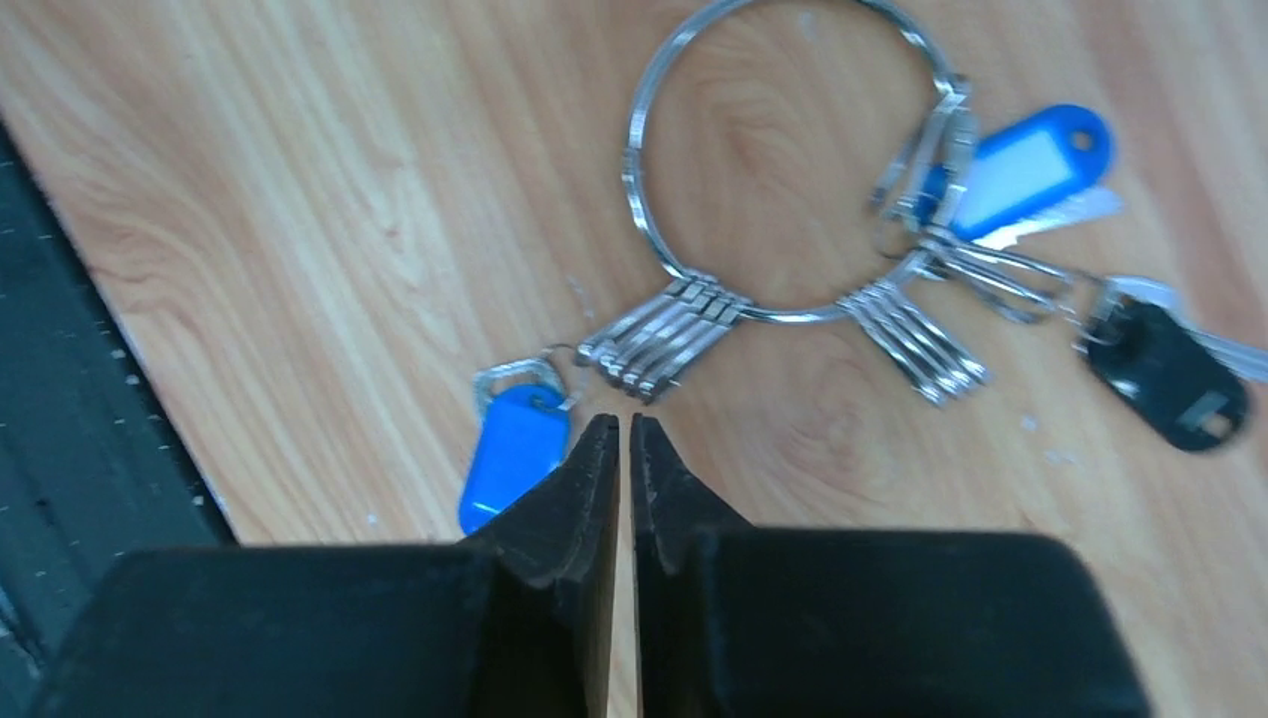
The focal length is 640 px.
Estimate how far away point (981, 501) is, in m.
0.17
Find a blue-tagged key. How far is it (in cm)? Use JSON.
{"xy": [1025, 168], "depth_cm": 15.6}
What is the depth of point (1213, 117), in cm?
15.6
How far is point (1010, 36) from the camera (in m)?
0.16
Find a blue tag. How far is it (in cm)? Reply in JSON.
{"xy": [513, 449], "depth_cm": 16.8}
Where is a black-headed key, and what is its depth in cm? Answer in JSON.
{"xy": [1167, 374], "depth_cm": 15.9}
